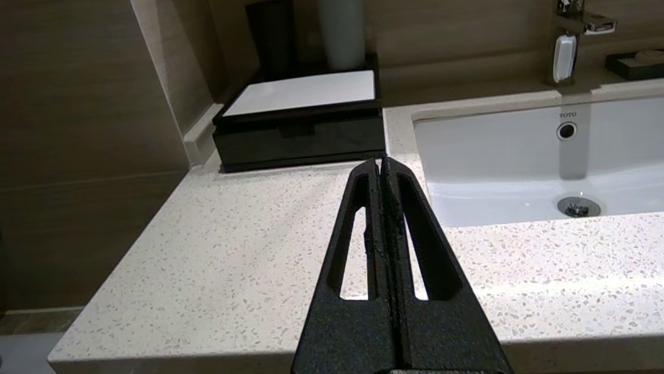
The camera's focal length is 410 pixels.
From the camera, how far is the surface at (320, 245)? Spell it out. Three hundred ninety-one millimetres
Which is the closer of the two, the surface at (231, 7) or the surface at (112, 301)? The surface at (112, 301)
Find the distance between the surface at (656, 97) and the camera. Spell it out. Five hundred eighty-six millimetres
Looking at this photo, what's the depth of the surface at (440, 87)? Spell it out. Six hundred ninety-nine millimetres
Depth-wise, the surface at (24, 312) or the surface at (532, 81): which comes first? The surface at (532, 81)
What is the distance between the surface at (112, 301) and the surface at (320, 245), measured point to point? Spell it out. One hundred ninety-three millimetres
